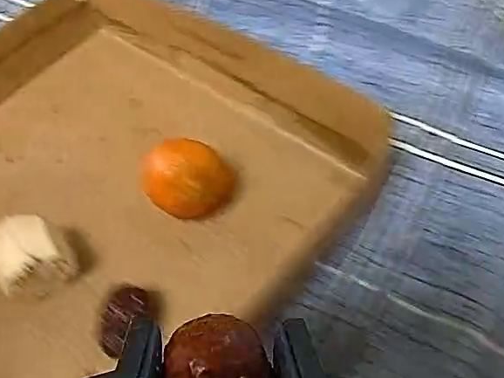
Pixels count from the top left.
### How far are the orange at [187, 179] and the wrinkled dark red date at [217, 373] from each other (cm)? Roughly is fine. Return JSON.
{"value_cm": 11}

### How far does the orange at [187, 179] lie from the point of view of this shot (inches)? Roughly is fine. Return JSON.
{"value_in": 8}

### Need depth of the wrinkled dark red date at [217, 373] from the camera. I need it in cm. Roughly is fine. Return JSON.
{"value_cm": 10}

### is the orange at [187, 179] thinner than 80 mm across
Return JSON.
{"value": true}

